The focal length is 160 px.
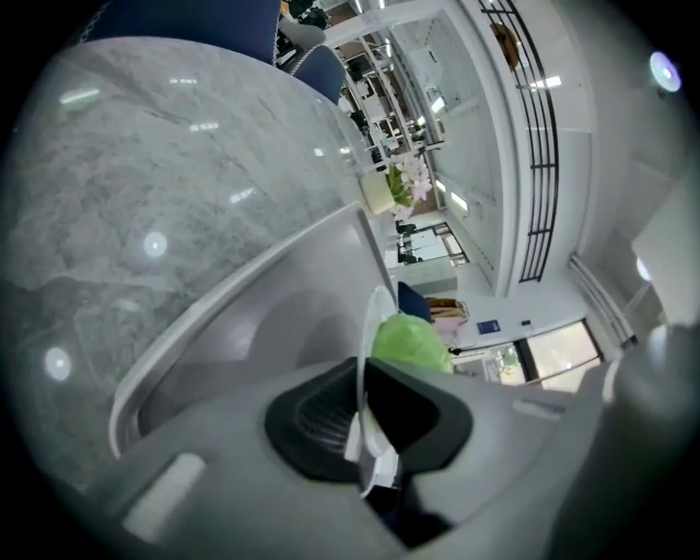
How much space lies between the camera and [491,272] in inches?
131.22

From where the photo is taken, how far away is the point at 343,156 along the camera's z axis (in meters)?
0.38

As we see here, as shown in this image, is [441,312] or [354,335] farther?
[441,312]

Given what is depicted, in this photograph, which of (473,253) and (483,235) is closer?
(483,235)

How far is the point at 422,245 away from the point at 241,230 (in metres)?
5.68

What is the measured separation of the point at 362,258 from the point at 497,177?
3.23 metres

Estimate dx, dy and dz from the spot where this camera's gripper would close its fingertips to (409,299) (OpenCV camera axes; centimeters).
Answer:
(33.2, 8.1, 92.0)

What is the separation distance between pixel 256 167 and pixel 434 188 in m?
6.14

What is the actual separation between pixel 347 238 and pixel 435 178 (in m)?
6.04

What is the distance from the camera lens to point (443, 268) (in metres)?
4.07

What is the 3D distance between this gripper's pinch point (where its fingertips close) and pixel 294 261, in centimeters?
10.3

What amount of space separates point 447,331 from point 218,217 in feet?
12.87

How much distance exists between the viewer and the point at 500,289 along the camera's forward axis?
10.315ft

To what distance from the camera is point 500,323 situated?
2826 mm

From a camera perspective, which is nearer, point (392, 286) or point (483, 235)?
point (392, 286)

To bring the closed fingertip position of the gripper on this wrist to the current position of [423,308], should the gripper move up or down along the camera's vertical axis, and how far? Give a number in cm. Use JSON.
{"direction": "down", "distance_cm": 14.1}

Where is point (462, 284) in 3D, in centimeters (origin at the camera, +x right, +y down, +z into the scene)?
(278.5, 17.5, 394.4)

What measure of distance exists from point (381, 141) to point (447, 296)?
370.4cm

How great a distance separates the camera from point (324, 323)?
0.557 ft

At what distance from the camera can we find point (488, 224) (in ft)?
9.47

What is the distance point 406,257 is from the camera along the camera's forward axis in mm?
5125

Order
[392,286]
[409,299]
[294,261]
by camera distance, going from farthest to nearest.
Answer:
[409,299] → [392,286] → [294,261]

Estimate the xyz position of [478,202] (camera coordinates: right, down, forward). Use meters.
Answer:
(2.717, -1.690, 3.012)

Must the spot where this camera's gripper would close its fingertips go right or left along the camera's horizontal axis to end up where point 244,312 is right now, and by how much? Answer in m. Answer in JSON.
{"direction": "left", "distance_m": 0.084}

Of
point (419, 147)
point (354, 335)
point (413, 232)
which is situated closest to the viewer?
point (354, 335)

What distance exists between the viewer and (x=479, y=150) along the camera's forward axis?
2139 millimetres

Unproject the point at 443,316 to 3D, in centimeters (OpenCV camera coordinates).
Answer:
(174.8, 77.4, 306.7)
